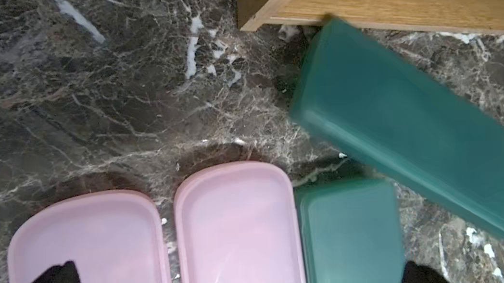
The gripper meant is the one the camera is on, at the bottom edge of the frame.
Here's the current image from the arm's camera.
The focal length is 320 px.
Query: Estimate the left/right move needed to align the gripper with the green case located at 368,103. (Unit: centimeters) No need to be exact.
Result: right 7 centimetres
Query: Determine the axial distance between the fingertips and the green case located at 368,103. (Unit: centimeters) No need to be exact.
Result: 11 centimetres
